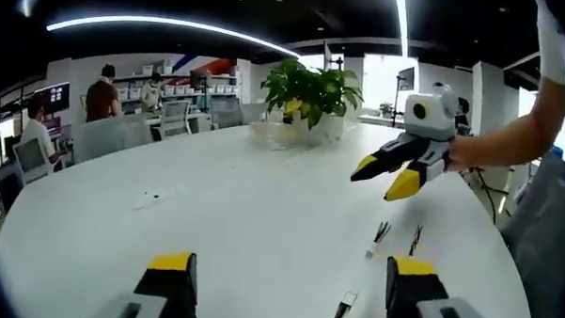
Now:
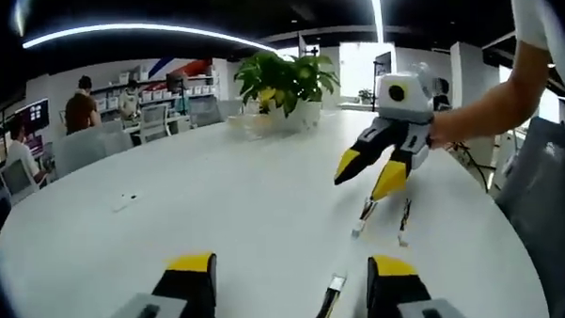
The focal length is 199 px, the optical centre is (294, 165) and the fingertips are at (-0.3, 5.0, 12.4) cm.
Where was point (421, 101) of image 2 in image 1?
[442, 120]
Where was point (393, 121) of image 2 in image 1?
[416, 137]
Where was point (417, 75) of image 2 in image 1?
[440, 97]
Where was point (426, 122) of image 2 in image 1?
[446, 140]
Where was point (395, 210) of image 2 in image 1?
[407, 228]
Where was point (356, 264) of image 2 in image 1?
[368, 282]
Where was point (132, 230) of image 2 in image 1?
[150, 229]
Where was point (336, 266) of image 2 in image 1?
[349, 282]
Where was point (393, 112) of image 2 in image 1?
[416, 129]
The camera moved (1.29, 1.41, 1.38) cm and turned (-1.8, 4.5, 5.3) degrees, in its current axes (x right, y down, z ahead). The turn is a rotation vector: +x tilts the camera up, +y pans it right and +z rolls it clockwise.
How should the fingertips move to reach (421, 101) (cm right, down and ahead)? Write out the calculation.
Same point in image 1: (442, 120)
Lens distortion: too large to triangulate
Estimated depth ≈ 20.0 cm
Right of the camera ≈ 15.7 cm
Down from the camera ≈ -8.0 cm
Offset = (right, down, depth) - fingertips = (15.7, -8.0, 20.0) - (-0.3, 5.0, 12.4) = (16.0, -13.0, 7.6) cm
Between the fingers? no
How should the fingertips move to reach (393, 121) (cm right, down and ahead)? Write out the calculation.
Same point in image 1: (416, 137)
Lens distortion: too large to triangulate
Estimated depth ≈ 24.7 cm
Right of the camera ≈ 13.7 cm
Down from the camera ≈ -6.1 cm
Offset = (right, down, depth) - fingertips = (13.7, -6.1, 24.7) - (-0.3, 5.0, 12.4) = (14.0, -11.1, 12.3) cm
Between the fingers? no
